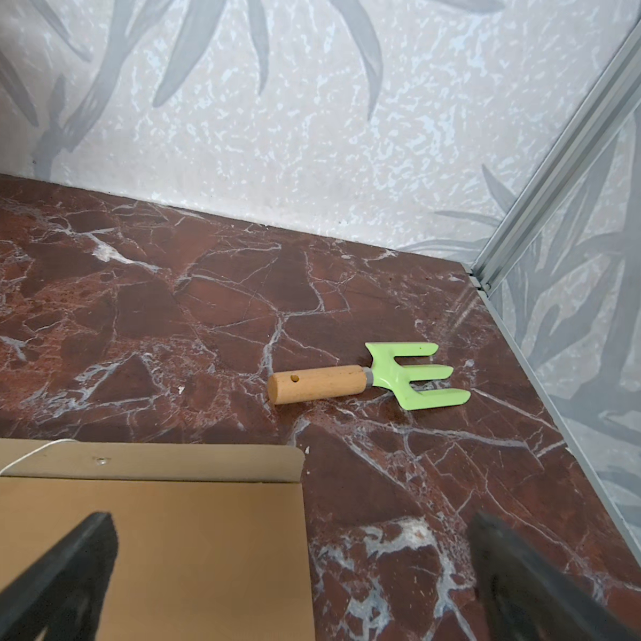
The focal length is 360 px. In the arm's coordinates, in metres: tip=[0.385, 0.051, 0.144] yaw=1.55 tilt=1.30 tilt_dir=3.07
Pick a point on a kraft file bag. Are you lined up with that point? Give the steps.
Kraft file bag: at (142, 533)
Where the gripper would land if lowered straight down: (237, 631)
Error right in the image ≈ -0.058 m
Error up in the image ≈ 0.038 m
Image right, in the arm's axes = (cos(yaw), sin(yaw)) = (cos(1.55), sin(1.55)) = (0.021, 1.000)
Image up, in the arm's axes = (-sin(yaw), cos(yaw)) = (-1.000, 0.021)
Move = error right × image right + error up × image up = -0.058 × (0.021, 1.000) + 0.038 × (-1.000, 0.021) = (-0.039, -0.057) m
New position = tip + move = (0.385, 0.051) + (-0.039, -0.057) = (0.346, -0.006) m
Distance to move = √((-0.039)² + (-0.057)²) = 0.069 m
Lined up (within 0.02 m)? 0.069 ≥ 0.02, so no
